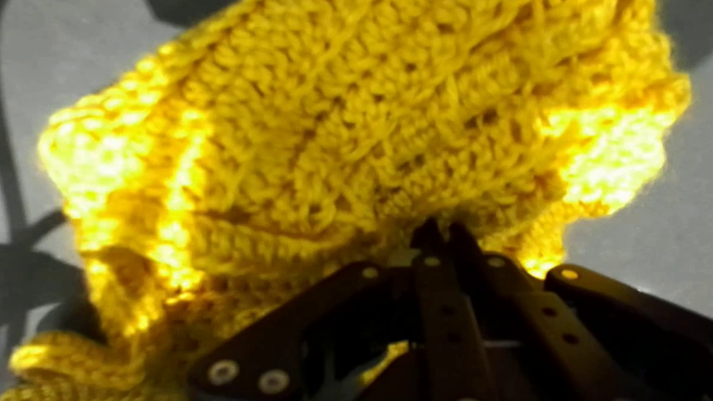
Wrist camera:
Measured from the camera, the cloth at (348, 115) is 131 millimeters away.
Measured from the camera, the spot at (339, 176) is 139 millimeters away.
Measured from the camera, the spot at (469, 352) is 84 millimeters away.
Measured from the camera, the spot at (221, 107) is 124 millimeters away.
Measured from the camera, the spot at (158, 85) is 123 millimeters away.
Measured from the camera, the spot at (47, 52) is 141 millimeters away.
